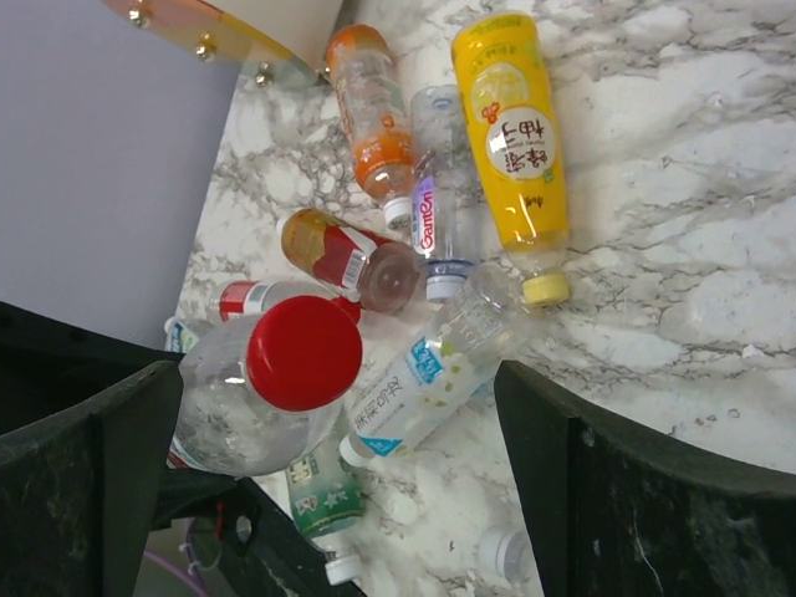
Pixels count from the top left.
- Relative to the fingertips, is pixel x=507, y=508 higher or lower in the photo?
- Lower.
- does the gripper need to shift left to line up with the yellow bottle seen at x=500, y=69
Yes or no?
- No.
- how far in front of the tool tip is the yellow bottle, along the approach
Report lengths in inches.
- About 11.6 inches.
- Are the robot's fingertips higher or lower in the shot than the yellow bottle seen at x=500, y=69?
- Lower.
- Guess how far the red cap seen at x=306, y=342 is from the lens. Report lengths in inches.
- About 5.9 inches.
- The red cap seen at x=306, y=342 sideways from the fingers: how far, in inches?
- Left by 0.3 inches.
